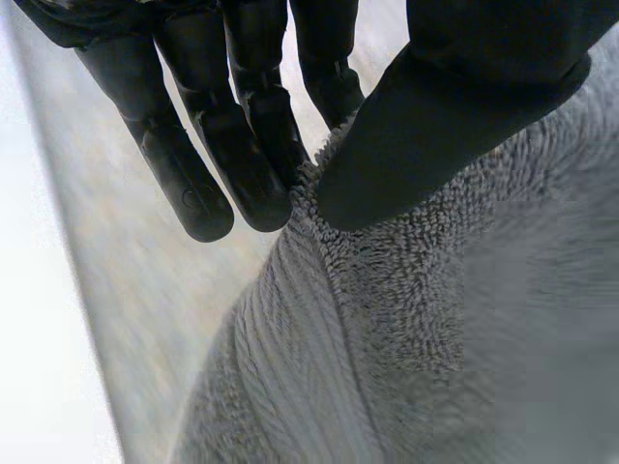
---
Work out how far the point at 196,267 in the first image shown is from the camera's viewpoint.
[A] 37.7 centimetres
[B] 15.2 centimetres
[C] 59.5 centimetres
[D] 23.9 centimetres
C
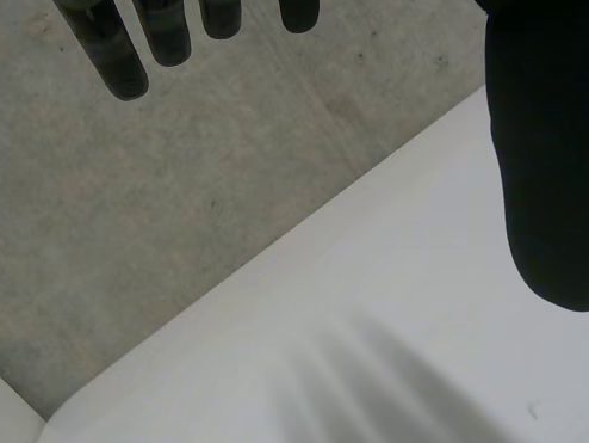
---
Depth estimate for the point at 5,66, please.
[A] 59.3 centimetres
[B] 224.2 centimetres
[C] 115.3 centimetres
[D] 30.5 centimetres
A
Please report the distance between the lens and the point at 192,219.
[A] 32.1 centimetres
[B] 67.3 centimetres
B
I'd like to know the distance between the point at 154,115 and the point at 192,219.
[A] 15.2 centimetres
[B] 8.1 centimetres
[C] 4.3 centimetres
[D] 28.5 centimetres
A
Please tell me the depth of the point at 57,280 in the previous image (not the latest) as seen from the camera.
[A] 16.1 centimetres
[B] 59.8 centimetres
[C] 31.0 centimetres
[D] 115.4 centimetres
B
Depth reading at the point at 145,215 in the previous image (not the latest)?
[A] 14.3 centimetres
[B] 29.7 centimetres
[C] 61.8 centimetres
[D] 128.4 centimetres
C
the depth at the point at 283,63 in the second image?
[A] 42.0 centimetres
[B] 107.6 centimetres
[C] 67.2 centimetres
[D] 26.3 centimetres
C
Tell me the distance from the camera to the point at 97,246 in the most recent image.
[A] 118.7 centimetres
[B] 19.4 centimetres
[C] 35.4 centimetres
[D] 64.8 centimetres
D
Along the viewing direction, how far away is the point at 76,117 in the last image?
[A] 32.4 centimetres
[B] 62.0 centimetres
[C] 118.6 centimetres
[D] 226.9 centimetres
B
